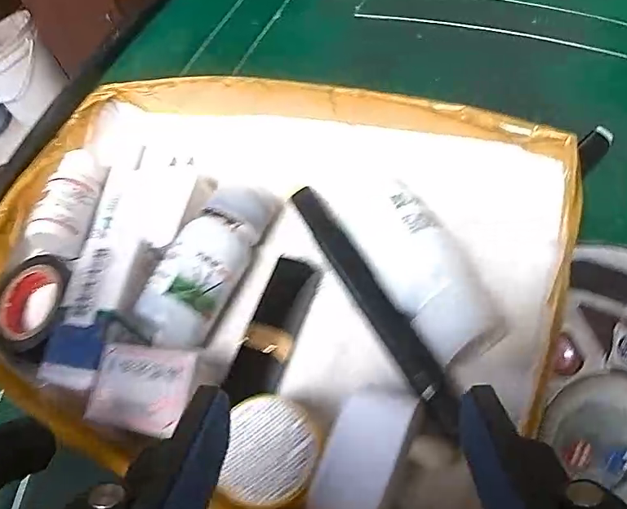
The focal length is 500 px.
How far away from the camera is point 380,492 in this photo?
140 mm

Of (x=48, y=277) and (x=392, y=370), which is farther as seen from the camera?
(x=48, y=277)

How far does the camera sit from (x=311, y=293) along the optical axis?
0.708 ft

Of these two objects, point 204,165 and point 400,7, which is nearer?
point 204,165

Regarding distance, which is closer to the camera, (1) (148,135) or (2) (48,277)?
(2) (48,277)

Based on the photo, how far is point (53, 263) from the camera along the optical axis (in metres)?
0.257

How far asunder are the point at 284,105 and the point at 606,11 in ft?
0.895

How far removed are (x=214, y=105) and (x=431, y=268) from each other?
16.1 cm

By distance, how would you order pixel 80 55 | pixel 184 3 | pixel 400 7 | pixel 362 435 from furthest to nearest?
pixel 80 55
pixel 184 3
pixel 400 7
pixel 362 435

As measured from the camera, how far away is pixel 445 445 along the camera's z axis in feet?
0.542

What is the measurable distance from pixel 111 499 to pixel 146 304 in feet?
0.455

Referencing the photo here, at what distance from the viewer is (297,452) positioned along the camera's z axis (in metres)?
0.159

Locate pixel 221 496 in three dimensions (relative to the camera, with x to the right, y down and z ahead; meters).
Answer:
(-0.033, 0.083, 0.157)

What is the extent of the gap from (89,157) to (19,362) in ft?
0.421

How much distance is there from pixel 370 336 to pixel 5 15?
2104 millimetres

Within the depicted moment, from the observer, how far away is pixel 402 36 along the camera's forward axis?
12.80 inches

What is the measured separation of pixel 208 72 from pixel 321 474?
291 mm

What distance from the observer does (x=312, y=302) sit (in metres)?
0.219

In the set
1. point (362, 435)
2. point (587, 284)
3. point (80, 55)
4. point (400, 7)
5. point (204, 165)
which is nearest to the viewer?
point (362, 435)

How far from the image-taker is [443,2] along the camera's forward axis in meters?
0.340

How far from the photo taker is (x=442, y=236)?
18.9cm

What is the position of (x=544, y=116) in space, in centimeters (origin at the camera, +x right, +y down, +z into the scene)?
(13.5, -8.2, 26.5)

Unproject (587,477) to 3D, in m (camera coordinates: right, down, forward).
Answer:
(0.111, 0.092, 0.168)
